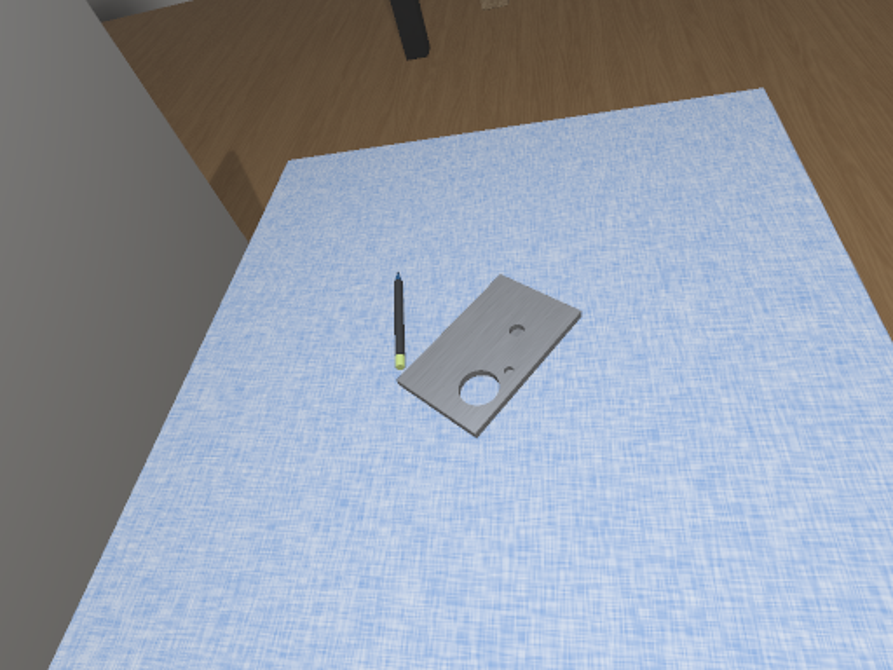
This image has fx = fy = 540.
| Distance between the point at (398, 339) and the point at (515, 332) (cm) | 11.9 |
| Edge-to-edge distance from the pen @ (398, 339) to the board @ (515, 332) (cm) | 0.7 |
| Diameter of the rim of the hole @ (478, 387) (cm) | 3.8 |
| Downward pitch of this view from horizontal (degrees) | 49 |
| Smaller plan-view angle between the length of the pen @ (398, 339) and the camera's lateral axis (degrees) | 86 |
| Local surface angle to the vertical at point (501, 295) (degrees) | 90 |
